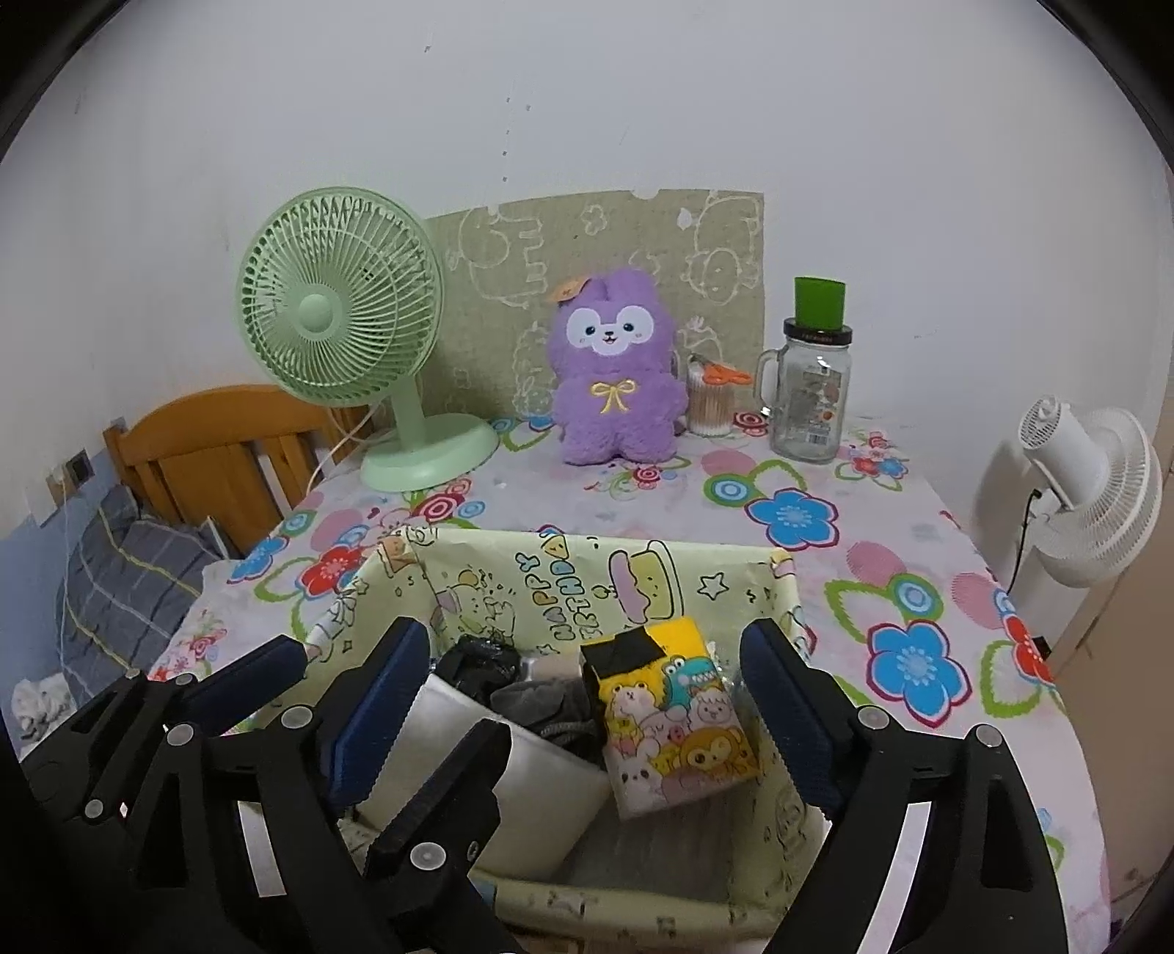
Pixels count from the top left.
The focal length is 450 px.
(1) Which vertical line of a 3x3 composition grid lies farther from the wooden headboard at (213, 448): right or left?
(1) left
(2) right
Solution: 2
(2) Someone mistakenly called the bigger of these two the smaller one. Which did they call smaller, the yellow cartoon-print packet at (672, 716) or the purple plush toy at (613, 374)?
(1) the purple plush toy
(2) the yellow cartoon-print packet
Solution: 1
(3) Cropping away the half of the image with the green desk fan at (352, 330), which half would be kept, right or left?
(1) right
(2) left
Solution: 1
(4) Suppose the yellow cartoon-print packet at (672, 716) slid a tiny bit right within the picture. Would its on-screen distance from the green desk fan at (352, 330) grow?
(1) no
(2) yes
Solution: 2
